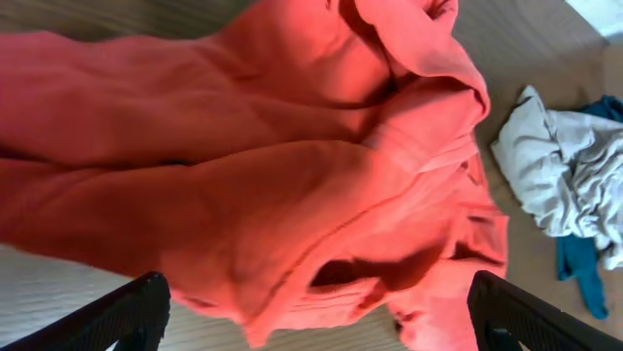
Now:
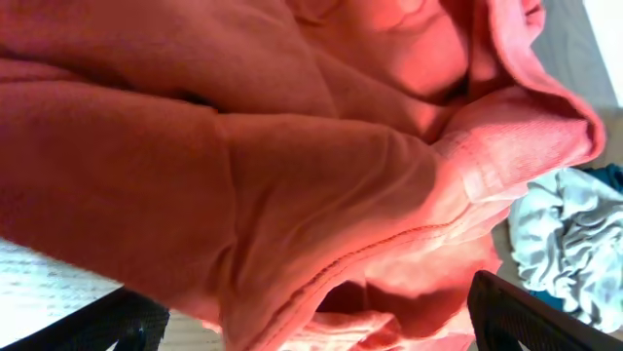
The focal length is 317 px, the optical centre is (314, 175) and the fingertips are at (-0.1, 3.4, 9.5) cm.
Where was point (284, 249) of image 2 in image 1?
[265, 243]
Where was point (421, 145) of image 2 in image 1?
[343, 145]
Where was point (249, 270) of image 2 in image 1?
[242, 262]
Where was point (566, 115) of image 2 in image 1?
[457, 89]
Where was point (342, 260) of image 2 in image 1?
[318, 243]
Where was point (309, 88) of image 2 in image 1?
[249, 129]
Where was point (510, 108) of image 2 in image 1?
[418, 95]
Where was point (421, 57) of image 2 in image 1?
[345, 75]
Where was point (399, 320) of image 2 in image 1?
[384, 279]
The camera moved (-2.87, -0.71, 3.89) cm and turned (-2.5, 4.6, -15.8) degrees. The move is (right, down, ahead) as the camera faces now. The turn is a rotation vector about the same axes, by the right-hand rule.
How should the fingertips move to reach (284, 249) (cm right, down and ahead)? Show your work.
Match in image 1: (265, 243)
Lens distortion: small
Without the rotation = (265, 243) rotated by (2.5, -4.6, 15.8) degrees = (224, 210)
Shift in x = 224 − 284 = -60 px
Pixels from centre = 224 − 314 = -90 px
Depth = (focal length × move right − pixels from centre × move ahead) ÷ shift = (317 × (-2.87) − (-90) × 3.89) ÷ (-60) = (-909.79 − (-350.1)) ÷ (-60) = -559.69 ÷ (-60) = 9.3 cm
Right of the camera = (x − centre x) × depth ÷ focal length = (284 − 314) × 9.3 ÷ 317 = -0.9 cm
Down from the camera = (y − centre y) × depth ÷ focal length = (249 − 175) × 9.3 ÷ 317 = 2.2 cm
From the fingertips = (right, down, depth) − fingertips = (-0.9, 2.2, 9.3) − (-0.1, 3.4, 9.5) = (-0.8, -1.2, -0.2) cm
Would closing now pinch that exact spot? maybe
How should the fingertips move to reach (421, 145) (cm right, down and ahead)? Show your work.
Match in image 1: (343, 145)
Lens distortion: small
Without the rotation = (343, 145) rotated by (2.5, -4.6, 15.8) degrees = (327, 137)
Shift in x = 327 − 421 = -94 px
Pixels from centre = 327 − 314 = 13 px
Depth = (focal length × move right − pixels from centre × move ahead) ÷ shift = (317 × (-2.87) − 13 × 3.89) ÷ (-94) = (-909.79 − 50.57) ÷ (-94) = -960.36 ÷ (-94) = 10.2 cm
Right of the camera = (x − centre x) × depth ÷ focal length = (421 − 314) × 10.2 ÷ 317 = 3.4 cm
Down from the camera = (y − centre y) × depth ÷ focal length = (145 − 175) × 10.2 ÷ 317 = -1.0 cm
From the fingertips = (right, down, depth) − fingertips = (3.4, -1.0, 10.2) − (-0.1, 3.4, 9.5) = (3.5, -4.4, 0.7) cm
Would closing now pinch that exact spot? no
